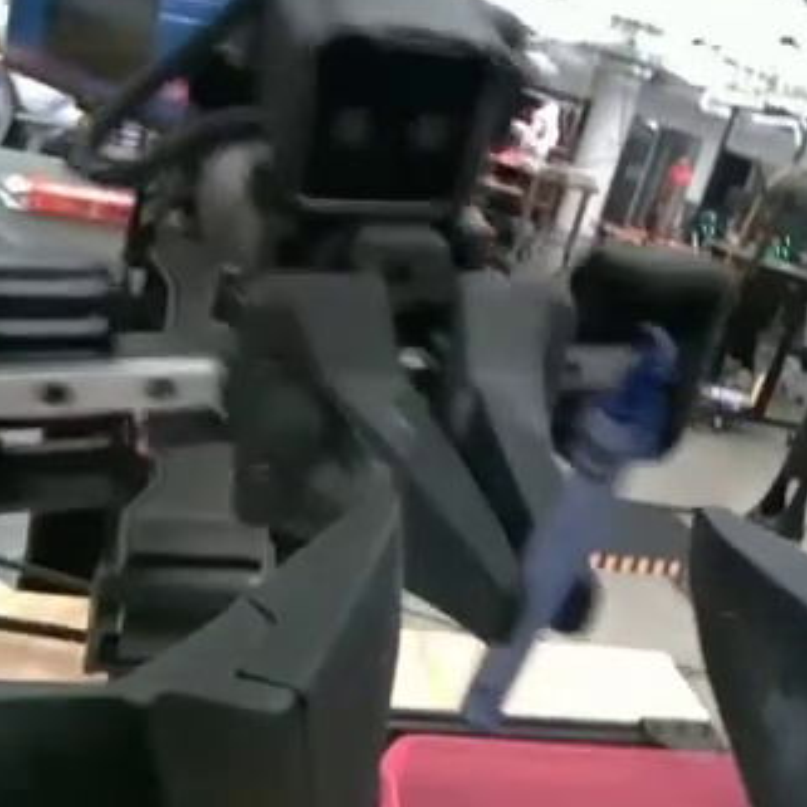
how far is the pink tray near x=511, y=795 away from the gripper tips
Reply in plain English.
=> About 42.2 cm from the pink tray near x=511, y=795.
